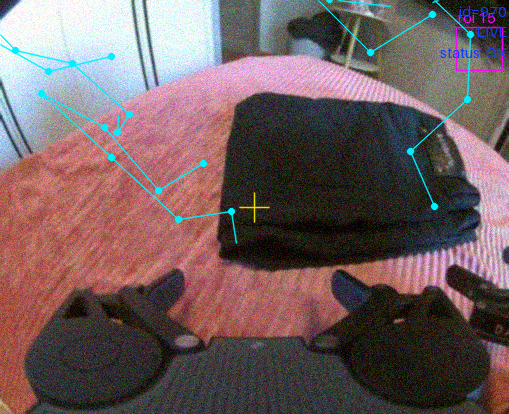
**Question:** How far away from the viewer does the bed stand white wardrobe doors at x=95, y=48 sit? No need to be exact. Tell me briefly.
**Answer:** Estimated at 772mm.

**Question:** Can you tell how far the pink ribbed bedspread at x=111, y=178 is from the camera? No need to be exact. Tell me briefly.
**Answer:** Around 299mm.

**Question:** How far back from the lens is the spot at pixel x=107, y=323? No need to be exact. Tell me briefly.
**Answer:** 63mm.

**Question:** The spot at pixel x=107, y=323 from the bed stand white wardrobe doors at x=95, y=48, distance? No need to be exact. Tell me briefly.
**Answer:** Around 1342mm.

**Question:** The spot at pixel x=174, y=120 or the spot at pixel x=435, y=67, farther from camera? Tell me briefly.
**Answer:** My answer is the spot at pixel x=435, y=67.

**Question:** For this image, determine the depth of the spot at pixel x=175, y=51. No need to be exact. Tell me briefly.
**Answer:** Estimated at 1107mm.

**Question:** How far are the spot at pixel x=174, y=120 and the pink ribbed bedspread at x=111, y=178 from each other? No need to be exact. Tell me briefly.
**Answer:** About 159mm.

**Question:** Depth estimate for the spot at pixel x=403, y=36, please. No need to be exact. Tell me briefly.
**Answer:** 1212mm or so.

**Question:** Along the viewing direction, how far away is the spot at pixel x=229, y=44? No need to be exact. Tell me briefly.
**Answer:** It's about 2568mm away.

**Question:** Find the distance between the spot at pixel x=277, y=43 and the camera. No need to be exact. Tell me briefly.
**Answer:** The depth is 2144mm.

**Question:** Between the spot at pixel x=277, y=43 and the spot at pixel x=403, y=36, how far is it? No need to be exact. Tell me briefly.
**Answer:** 1394mm

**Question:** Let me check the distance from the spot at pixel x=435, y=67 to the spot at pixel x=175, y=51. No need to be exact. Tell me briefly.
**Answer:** roughly 1841mm

